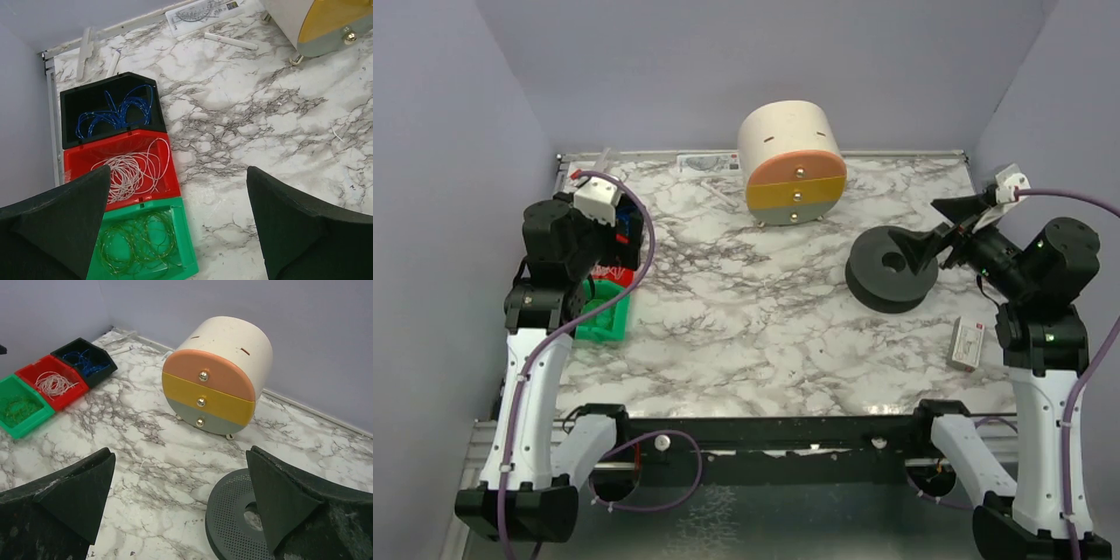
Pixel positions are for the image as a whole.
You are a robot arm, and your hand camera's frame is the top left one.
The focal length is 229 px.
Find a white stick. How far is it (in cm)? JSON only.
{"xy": [230, 41], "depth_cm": 51.0}
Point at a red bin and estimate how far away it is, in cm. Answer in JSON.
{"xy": [116, 140], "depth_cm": 38.9}
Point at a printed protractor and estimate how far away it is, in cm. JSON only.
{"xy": [203, 9], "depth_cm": 55.1}
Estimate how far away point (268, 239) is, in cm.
11.0
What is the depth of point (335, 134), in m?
0.423
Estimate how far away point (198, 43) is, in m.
0.525
